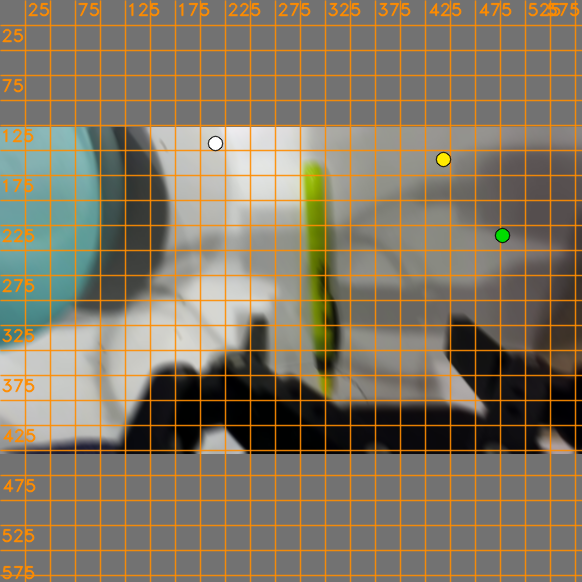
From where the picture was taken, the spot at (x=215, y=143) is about 19.4 centimetres away.
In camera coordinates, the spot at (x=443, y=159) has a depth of 20.1 centimetres.
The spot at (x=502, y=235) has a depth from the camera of 21.8 centimetres.
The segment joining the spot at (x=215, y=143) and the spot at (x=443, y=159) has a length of 13.5 centimetres.
